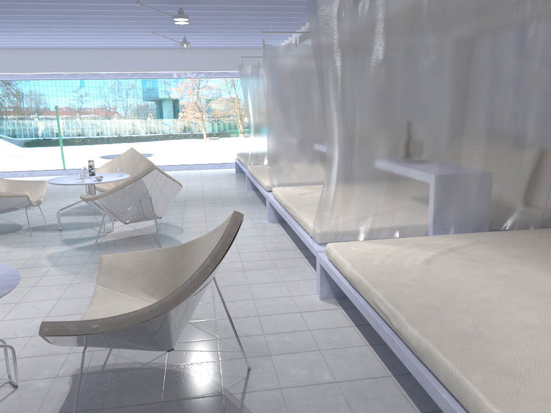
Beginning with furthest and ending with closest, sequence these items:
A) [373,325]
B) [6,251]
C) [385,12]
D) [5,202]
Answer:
[5,202], [6,251], [385,12], [373,325]

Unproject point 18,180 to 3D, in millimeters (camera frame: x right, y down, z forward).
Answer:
(-2886, -287, 5360)

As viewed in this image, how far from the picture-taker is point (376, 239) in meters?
3.02

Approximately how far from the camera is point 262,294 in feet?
10.3

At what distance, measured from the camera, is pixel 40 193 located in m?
5.28

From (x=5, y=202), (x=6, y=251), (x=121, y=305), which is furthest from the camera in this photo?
(x=5, y=202)

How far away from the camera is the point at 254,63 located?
31.9 feet

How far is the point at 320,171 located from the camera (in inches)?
205

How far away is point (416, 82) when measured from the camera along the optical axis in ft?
9.59

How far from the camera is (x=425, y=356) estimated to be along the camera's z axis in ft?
5.30

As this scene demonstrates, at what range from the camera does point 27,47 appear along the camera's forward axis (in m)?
8.98

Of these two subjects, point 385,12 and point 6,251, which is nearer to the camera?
point 385,12

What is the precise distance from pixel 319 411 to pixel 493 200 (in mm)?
1961

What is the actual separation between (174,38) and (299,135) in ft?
14.6

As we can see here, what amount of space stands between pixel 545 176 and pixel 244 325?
220 cm

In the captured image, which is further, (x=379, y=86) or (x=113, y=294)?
(x=379, y=86)

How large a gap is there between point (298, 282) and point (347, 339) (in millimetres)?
881

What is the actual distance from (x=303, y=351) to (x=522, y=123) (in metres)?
2.07

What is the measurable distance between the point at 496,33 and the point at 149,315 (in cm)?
264

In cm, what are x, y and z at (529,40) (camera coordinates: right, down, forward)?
(158, -103, 296)

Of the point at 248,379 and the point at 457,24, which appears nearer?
the point at 248,379

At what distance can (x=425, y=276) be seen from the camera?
2.24 m

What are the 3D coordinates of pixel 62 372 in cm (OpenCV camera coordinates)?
(-100, 78, 224)
